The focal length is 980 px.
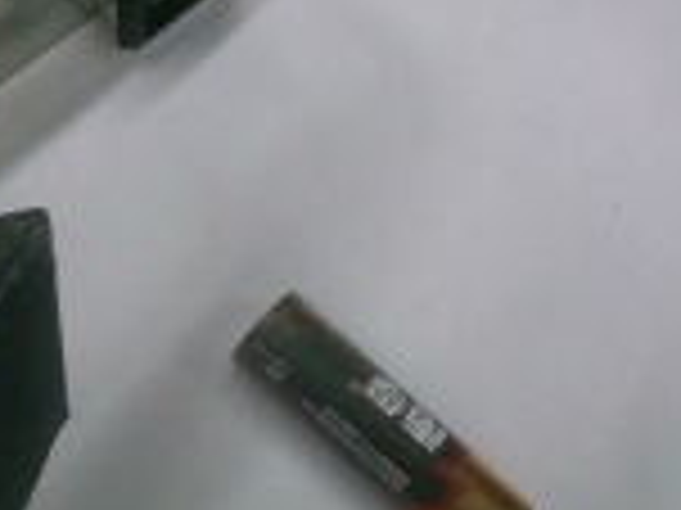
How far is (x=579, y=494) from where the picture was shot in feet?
0.54

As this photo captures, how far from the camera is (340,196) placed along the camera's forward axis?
0.568 ft

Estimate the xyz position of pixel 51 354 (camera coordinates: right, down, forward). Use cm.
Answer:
(-2.8, 1.0, 9.5)

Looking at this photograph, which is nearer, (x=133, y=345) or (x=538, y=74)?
(x=133, y=345)

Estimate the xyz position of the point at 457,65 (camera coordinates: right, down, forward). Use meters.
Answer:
(0.023, -0.037, 0.192)

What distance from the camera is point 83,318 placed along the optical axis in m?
0.15

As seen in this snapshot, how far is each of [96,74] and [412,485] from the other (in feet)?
0.28

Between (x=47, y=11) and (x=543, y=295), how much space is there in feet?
0.32

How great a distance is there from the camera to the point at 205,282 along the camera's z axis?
160mm

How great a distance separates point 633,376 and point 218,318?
0.07 metres

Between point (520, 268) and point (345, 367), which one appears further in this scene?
point (520, 268)

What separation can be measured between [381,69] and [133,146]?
0.05m

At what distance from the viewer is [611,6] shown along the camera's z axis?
0.21 meters

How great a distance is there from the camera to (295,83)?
17.9cm

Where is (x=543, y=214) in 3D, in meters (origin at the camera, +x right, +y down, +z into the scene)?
(0.038, -0.008, 0.185)

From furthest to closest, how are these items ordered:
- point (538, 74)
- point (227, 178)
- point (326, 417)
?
point (538, 74), point (227, 178), point (326, 417)

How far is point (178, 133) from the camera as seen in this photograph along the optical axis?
0.552 ft

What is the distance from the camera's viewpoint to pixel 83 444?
14.5 centimetres

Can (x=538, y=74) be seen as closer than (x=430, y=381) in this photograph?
No

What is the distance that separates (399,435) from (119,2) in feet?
0.27

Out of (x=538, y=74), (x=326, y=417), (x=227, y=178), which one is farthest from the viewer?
(x=538, y=74)

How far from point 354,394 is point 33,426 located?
2.46 inches

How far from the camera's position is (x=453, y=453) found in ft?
0.48
